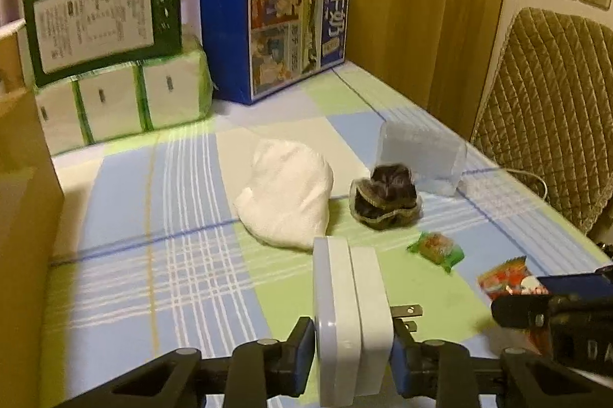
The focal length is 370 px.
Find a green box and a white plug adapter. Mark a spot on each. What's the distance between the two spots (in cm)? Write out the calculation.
Green box: pixel (106, 24), depth ≈ 31.3 cm
White plug adapter: pixel (350, 318), depth ≈ 12.5 cm
Gap across the image ≈ 40.0 cm
Depth gap = 31.3 - 12.5 = 18.8 cm
Distance = sqrt(gap across the image^2 + depth gap^2) = sqrt(40.0^2 + 18.8^2) = 44.2 cm
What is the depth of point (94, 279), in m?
0.243
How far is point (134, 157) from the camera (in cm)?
37.8
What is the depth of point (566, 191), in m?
0.728
